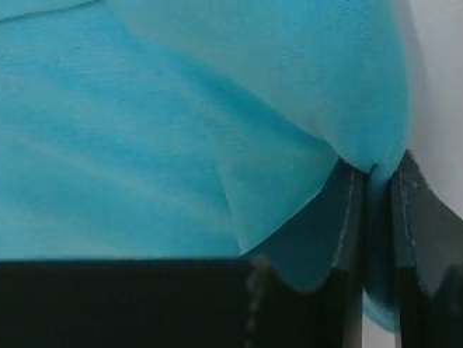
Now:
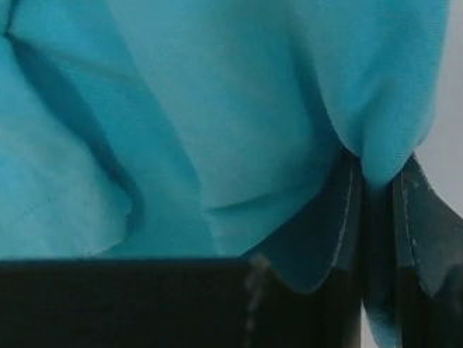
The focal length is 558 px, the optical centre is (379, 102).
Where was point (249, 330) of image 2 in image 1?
on the gripper
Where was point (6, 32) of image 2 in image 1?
out of view
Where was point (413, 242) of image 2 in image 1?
on the gripper
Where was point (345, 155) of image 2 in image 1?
moved
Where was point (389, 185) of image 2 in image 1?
on the gripper
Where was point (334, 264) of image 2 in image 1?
on the gripper
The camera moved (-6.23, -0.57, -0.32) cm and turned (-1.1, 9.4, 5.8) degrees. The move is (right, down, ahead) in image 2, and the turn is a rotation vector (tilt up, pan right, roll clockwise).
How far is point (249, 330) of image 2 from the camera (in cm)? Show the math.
Match in image 1: it moves with the camera, so can't triangulate
Estimated depth ≈ 3.6 cm
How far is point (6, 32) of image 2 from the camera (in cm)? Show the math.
Match in image 1: out of view, so can't triangulate
Estimated depth ≈ 13.4 cm
